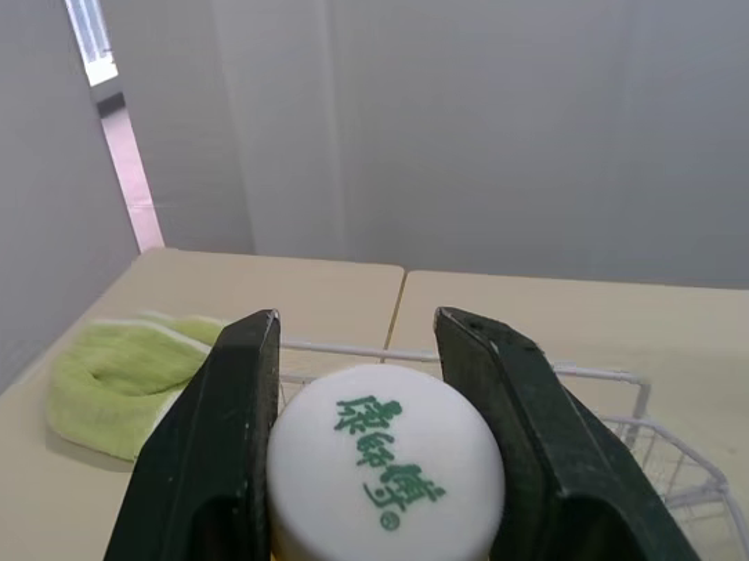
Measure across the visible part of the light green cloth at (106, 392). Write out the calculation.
Actual size ≈ 13.5 cm
Endpoints: (72, 441), (159, 318)
Size in the image = √((159 - 72)² + (441 - 318)²) = 151 px
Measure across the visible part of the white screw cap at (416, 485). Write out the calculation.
Actual size ≈ 2.9 cm
Endpoints: (268, 485), (503, 485)
Size in the image = 503 - 268 = 235 px
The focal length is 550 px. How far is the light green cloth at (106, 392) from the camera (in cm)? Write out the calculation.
Depth = focal length · actual size / size in the image = 550 · 13.5 / 151 = 49.2 cm
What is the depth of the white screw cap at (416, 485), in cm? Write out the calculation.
Depth = focal length · actual size / size in the image = 550 · 2.9 / 235 = 6.8 cm
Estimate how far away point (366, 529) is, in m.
0.063
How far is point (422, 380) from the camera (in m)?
0.079
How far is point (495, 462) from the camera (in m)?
0.069
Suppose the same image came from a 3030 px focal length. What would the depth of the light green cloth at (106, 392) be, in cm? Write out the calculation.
Depth = focal length · actual size / size in the image = 3030 · 13.5 / 151 = 270.9 cm
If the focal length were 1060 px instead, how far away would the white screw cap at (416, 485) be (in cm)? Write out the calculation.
Depth = focal length · actual size / size in the image = 1060 · 2.9 / 235 = 13.1 cm
